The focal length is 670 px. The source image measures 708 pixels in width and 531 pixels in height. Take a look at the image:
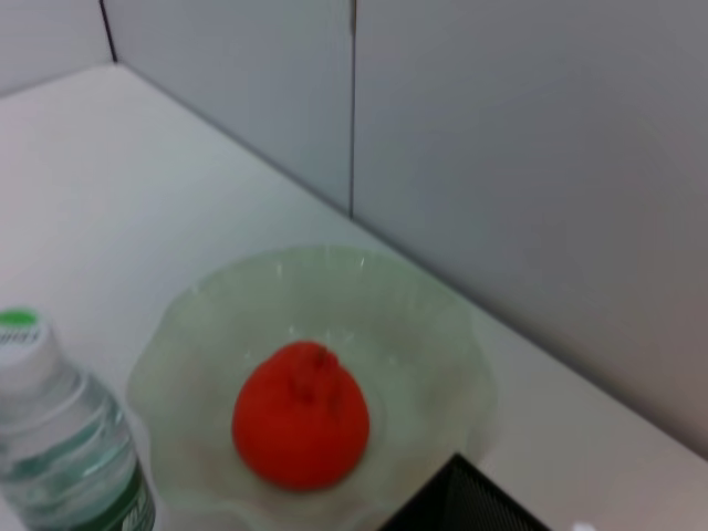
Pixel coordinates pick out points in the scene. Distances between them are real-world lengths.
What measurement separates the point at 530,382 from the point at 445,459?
0.314 ft

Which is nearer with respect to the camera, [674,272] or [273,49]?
[674,272]

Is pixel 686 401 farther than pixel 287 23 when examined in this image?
No

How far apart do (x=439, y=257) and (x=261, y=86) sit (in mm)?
231

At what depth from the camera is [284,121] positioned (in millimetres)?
611

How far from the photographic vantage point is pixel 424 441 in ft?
1.409

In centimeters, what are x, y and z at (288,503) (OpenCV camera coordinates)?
(-4.3, 14.1, 40.0)

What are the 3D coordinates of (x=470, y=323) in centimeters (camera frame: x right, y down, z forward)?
(7.8, 4.0, 47.8)

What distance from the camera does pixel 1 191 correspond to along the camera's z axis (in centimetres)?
62.5

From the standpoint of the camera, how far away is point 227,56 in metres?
0.632

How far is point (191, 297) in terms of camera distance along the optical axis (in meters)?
0.451

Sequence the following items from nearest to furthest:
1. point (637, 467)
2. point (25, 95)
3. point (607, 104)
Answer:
point (607, 104) < point (637, 467) < point (25, 95)

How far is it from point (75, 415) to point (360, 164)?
0.334m

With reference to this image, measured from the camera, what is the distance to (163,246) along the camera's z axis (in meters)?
0.575

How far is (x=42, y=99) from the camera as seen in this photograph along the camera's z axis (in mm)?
749

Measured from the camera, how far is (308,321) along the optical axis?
19.11 inches

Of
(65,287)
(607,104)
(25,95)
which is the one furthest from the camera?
(25,95)

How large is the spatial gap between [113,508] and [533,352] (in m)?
0.302

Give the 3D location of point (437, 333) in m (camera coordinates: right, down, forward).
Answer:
(0.054, 0.048, 0.478)

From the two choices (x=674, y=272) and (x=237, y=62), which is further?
(x=237, y=62)

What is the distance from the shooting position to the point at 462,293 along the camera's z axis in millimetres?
539

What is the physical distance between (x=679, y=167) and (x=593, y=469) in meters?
0.193

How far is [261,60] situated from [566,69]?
0.303 meters
